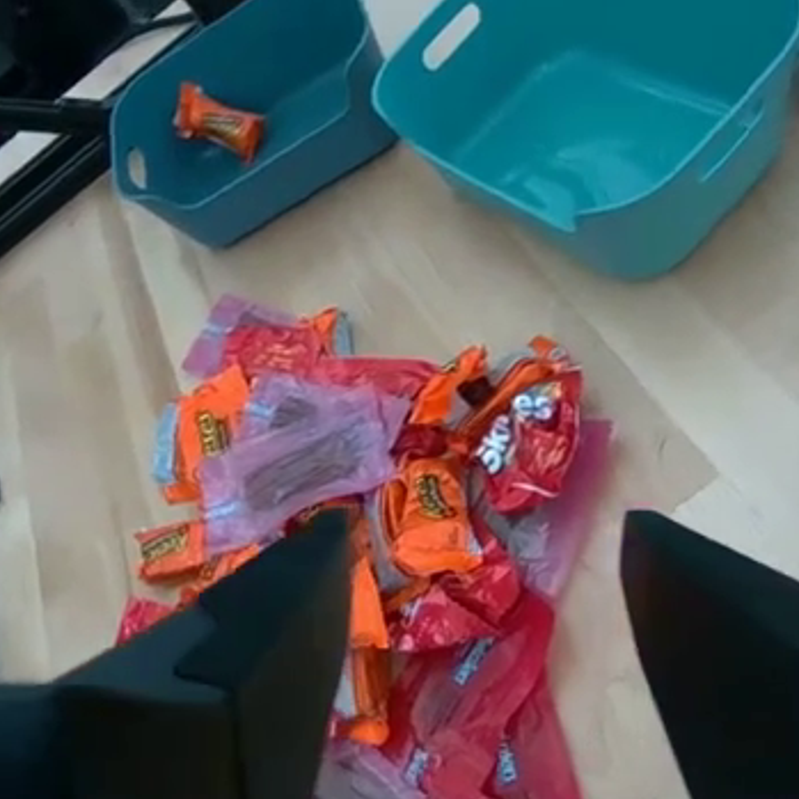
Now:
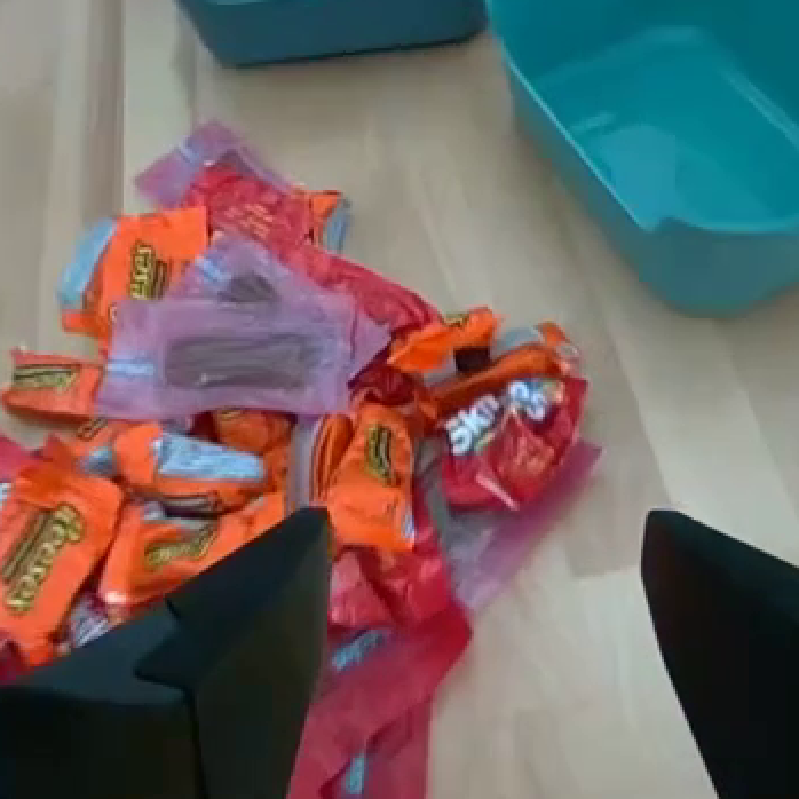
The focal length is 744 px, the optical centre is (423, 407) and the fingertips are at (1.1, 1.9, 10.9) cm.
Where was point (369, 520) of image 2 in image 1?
[438, 551]
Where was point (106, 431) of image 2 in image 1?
[221, 566]
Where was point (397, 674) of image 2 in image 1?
[508, 670]
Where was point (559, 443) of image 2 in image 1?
[567, 429]
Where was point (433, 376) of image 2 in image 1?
[453, 419]
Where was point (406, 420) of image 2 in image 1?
[447, 463]
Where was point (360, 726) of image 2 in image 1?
[493, 725]
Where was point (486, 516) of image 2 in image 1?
[537, 514]
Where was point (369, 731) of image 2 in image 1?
[502, 725]
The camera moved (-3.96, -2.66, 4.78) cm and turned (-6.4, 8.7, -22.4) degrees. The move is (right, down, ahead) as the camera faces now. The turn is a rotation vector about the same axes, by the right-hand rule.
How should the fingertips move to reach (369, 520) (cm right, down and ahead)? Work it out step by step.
Match in image 1: (438, 551)
Lens distortion: small
With the camera's turn undone = (438, 551) rotated by (6.4, -8.7, 22.4) degrees = (288, 443)
Shift in x = 288 - 369 = -81 px
Pixels from centre = 288 - 423 = -135 px
Depth = (focal length * move right - pixels from centre * move ahead) / shift = (744 * (-3.96) - (-135) * 4.78) / (-81) = (-2946.24 - (-645.3)) / (-81) = -2300.94 / (-81) = 28.4 cm
Right of the camera = (x - centre x) * depth / focal length = (369 - 423) * 28.4 / 744 = -2.1 cm
Down from the camera = (y - centre y) * depth / focal length = (520 - 407) * 28.4 / 744 = 4.3 cm
Offset = (right, down, depth) - fingertips = (-2.1, 4.3, 28.4) - (1.1, 1.9, 10.9) = (-3.2, 2.4, 17.5) cm
Between the fingers? no
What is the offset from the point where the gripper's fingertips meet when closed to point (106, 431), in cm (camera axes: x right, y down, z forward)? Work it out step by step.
Match in image 1: (221, 566)
Lens distortion: small
With the camera's turn undone = (221, 566) rotated by (6.4, -8.7, 22.4) degrees = (67, 374)
Shift in y = 374 - 431 = -57 px
Pixels from centre = 374 - 407 = -33 px
Depth = (focal length * move down - pixels from centre * move ahead) / shift = (744 * (-2.66) - (-33) * 4.78) / (-57) = (-1979.04 - (-157.74)) / (-57) = -1821.3 / (-57) = 32.0 cm
Right of the camera = (x - centre x) * depth / focal length = (106 - 423) * 32.0 / 744 = -13.6 cm
Down from the camera = (y - centre y) * depth / focal length = (431 - 407) * 32.0 / 744 = 1.0 cm
Offset = (right, down, depth) - fingertips = (-13.6, 1.0, 32.0) - (1.1, 1.9, 10.9) = (-14.7, -0.9, 21.1) cm
Between the fingers? no
